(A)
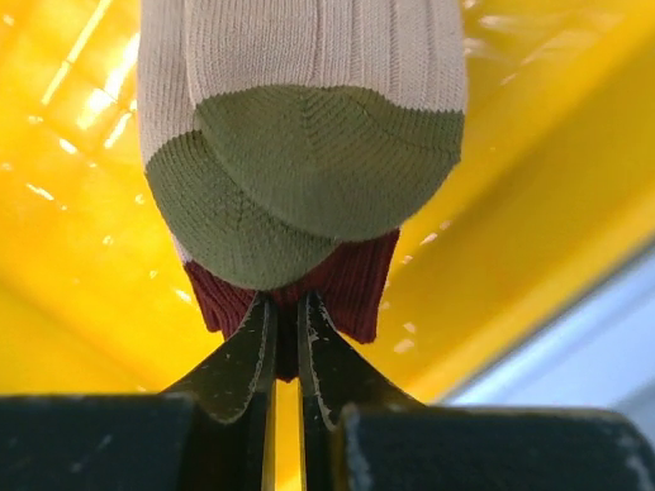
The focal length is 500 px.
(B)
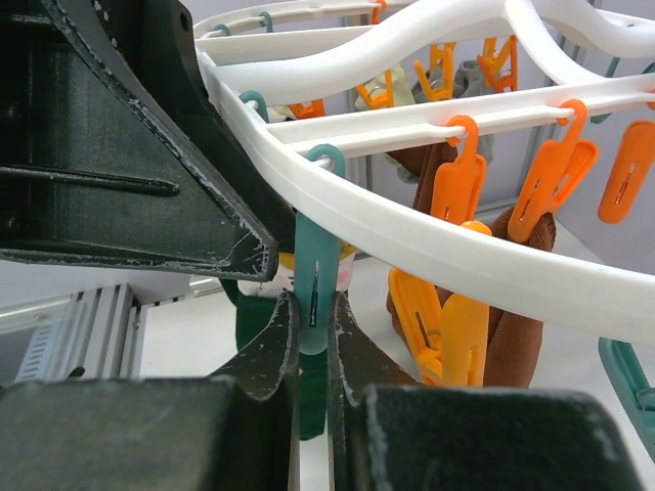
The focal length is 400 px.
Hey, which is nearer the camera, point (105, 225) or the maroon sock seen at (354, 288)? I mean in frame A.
The maroon sock seen at (354, 288) is nearer the lens.
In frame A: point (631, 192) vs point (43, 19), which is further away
That would be point (43, 19).
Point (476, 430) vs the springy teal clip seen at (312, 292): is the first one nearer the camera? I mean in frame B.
yes
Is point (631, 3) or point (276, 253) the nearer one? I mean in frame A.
That would be point (276, 253).
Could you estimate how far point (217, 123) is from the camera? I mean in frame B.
Looks like 12.5cm.
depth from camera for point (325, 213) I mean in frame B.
About 11.0cm from the camera.
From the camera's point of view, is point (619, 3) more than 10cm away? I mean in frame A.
yes
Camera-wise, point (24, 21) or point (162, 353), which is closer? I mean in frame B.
Point (24, 21).
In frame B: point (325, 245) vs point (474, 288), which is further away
I'd go with point (325, 245).
